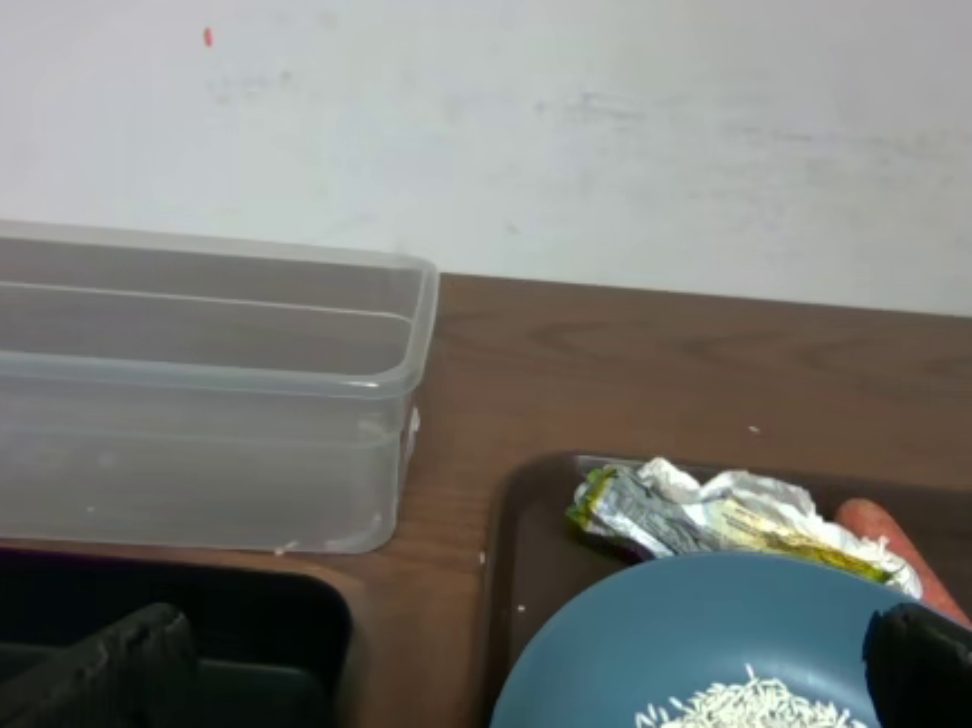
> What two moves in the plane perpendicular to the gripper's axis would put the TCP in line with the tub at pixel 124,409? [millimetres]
158 millimetres left, then 59 millimetres down
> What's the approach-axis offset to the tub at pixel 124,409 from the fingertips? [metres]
0.177 metres
